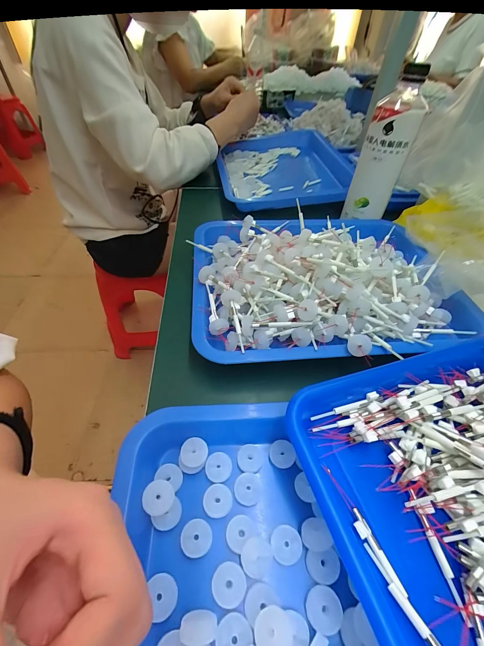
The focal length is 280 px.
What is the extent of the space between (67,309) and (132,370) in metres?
0.512

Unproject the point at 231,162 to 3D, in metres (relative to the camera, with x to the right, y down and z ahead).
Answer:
(-0.026, -0.402, 0.691)

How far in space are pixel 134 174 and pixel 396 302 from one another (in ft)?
1.717

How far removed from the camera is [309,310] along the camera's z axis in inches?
10.78

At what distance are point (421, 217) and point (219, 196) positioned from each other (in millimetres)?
386

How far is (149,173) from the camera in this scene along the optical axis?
52.4cm

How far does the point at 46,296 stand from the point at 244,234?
144.3 centimetres

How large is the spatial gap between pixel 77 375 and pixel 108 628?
1337mm

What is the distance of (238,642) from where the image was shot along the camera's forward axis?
15.6 centimetres

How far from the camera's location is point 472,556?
0.159 metres

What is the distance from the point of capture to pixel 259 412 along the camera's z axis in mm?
226

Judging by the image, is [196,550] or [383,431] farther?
[383,431]

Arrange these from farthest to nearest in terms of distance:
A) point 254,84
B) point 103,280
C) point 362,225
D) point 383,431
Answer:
point 254,84 → point 103,280 → point 362,225 → point 383,431

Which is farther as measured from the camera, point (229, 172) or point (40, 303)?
point (40, 303)

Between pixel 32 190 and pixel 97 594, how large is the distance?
2756 mm

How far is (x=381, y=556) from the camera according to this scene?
0.161m

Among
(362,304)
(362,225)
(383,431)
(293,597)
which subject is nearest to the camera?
(293,597)

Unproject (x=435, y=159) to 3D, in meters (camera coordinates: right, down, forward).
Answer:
(0.302, -0.254, 0.428)

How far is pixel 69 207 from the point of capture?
27.16 inches

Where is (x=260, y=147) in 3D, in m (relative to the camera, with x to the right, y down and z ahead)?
(0.047, -0.446, 0.701)

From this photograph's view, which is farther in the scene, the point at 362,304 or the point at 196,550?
the point at 362,304

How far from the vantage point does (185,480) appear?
8.50 inches

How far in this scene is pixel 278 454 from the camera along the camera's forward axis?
0.227 meters
